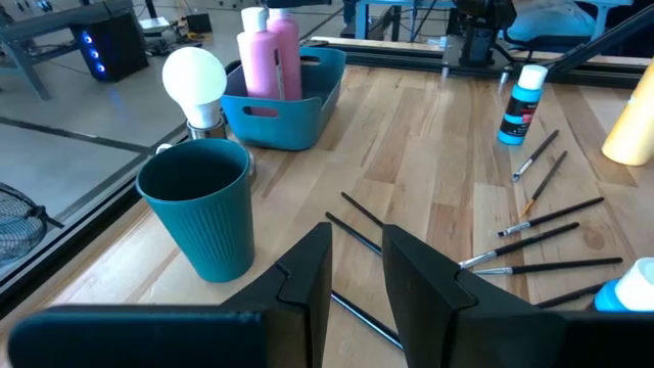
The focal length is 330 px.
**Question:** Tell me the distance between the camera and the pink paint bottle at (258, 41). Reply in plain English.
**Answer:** 37.2 centimeters or so.

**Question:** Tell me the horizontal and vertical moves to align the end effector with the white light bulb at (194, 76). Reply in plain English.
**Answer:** Go 13.6 centimeters left and 4.7 centimeters up.

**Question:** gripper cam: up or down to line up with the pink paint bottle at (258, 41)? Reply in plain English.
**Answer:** Direction: up.

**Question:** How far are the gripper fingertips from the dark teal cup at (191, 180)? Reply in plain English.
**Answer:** It measures 21.7 centimeters.

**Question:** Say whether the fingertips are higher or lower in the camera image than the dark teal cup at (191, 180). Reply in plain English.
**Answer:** The fingertips are lower in the camera image.

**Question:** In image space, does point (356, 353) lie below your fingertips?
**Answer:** Yes.

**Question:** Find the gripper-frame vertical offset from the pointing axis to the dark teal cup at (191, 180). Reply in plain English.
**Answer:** Move 3.6 centimeters down.

